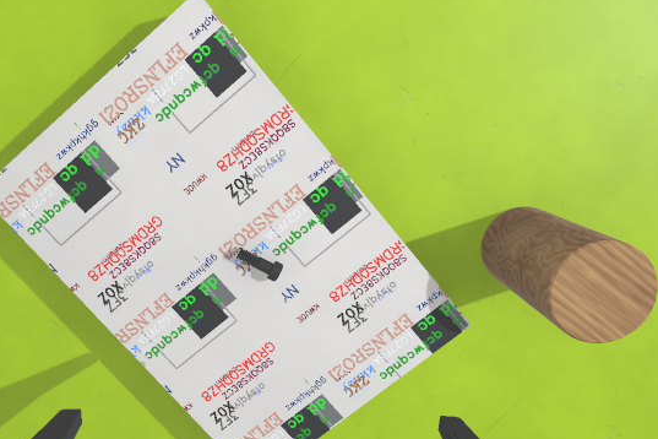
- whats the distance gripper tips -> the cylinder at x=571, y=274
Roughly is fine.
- 14 cm.
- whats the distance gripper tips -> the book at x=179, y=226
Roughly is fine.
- 12 cm.
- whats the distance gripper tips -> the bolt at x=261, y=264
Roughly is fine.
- 10 cm.
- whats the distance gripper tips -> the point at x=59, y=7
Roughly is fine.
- 22 cm.
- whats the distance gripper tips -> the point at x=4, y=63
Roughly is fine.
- 22 cm.
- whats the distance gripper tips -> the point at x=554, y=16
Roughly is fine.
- 24 cm.
